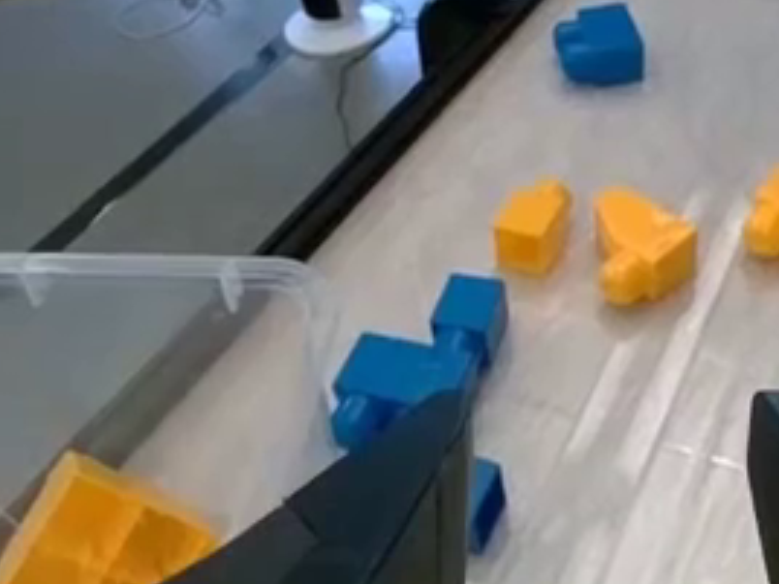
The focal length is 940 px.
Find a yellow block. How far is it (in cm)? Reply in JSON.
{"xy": [646, 236], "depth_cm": 53.0}
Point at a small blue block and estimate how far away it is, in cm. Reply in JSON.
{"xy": [594, 39], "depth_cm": 69.0}
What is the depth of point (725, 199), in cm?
59.4
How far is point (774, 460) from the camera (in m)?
0.096
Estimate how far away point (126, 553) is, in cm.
38.1
